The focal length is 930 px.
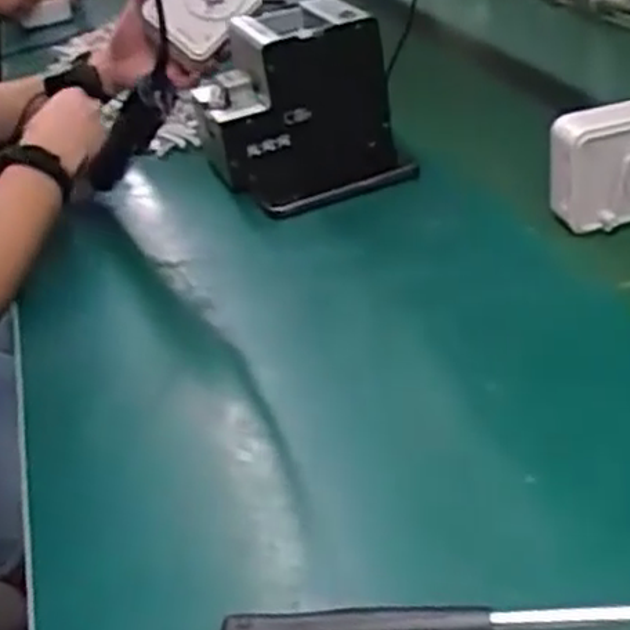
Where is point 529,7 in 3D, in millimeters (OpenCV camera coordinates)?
(347, -497, 1483)

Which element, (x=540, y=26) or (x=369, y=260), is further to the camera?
(x=540, y=26)

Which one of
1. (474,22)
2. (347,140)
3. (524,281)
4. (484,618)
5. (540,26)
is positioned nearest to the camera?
(484,618)

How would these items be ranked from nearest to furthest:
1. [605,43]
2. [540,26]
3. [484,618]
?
1. [484,618]
2. [605,43]
3. [540,26]

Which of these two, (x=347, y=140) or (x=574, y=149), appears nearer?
(x=574, y=149)

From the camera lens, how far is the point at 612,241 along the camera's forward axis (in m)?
0.789

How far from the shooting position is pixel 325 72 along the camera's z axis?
3.039 ft

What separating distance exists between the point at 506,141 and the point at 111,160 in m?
0.527

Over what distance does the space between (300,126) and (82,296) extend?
28.5cm

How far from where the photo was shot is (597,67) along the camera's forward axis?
1.320m

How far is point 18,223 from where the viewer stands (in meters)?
0.829

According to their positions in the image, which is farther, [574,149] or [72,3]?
[72,3]

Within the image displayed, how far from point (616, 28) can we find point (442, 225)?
63.1 centimetres

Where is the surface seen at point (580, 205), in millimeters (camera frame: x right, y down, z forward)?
(227, -94, 789)

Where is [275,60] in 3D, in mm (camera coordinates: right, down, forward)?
(-38, -247, 892)

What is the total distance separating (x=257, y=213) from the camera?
90.4cm

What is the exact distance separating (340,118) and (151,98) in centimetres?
24.2

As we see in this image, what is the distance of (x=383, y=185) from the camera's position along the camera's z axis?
0.908 metres

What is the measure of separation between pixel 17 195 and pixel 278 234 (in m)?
0.240

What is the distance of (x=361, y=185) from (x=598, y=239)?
236mm

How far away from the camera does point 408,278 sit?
0.759 metres

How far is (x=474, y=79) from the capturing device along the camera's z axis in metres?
1.239

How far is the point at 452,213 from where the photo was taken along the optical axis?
826 mm
